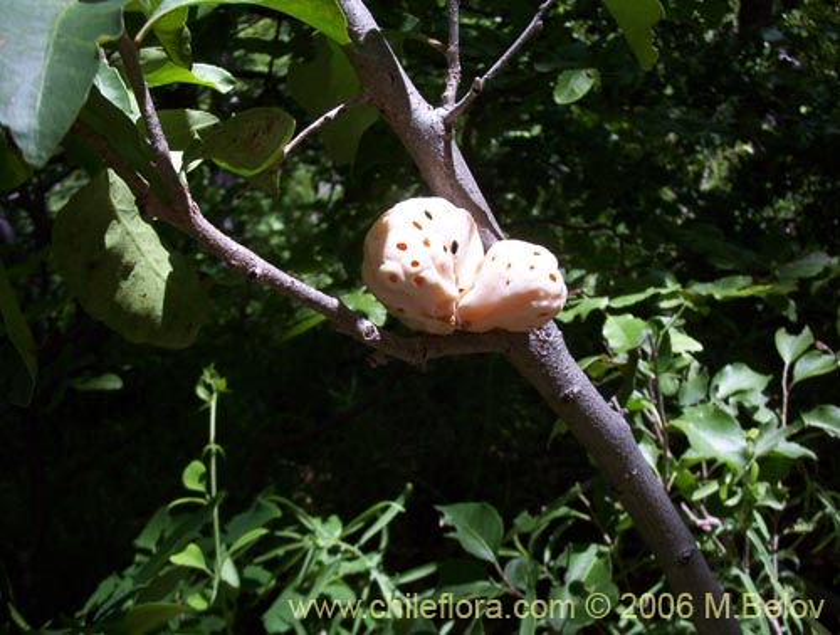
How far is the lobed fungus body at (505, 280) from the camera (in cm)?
21.0
